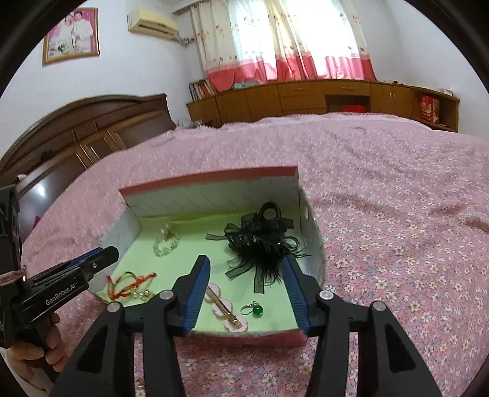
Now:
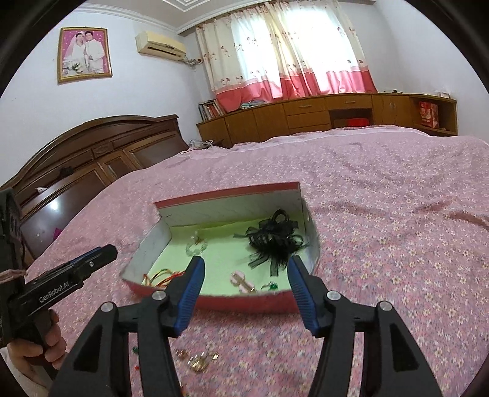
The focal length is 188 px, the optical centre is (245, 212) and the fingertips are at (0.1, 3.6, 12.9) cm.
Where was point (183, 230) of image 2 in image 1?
[153, 222]
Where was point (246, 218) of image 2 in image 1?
[226, 211]
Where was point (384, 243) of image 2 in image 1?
[401, 255]
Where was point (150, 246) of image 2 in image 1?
[114, 240]
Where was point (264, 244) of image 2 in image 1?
[247, 246]
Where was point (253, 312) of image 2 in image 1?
[229, 343]
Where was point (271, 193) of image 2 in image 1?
[260, 180]
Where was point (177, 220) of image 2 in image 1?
[146, 210]
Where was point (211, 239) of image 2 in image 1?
[183, 235]
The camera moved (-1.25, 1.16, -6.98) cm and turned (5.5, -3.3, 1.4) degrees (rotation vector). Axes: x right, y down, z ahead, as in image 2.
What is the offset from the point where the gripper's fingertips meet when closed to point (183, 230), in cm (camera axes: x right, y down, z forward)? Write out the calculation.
Same point in image 1: (153, 222)
Lens distortion: too large to triangulate
Depth ≈ 36.0 cm
Right of the camera ≈ -12.2 cm
Down from the camera ≈ 3.7 cm
Offset = (right, down, depth) − fingertips = (-12.2, 3.7, 36.0) − (0.1, 3.6, 12.9) = (-12.3, 0.1, 23.1) cm
Between the fingers? no
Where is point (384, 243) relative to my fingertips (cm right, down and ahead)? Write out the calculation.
Same point in image 1: (401, 255)
Lens distortion: too large to triangulate
Depth ≈ 19.9 cm
Right of the camera ≈ 18.8 cm
Down from the camera ≈ 4.3 cm
Offset = (right, down, depth) − fingertips = (18.8, 4.3, 19.9) − (0.1, 3.6, 12.9) = (18.7, 0.7, 7.0) cm
Between the fingers? no
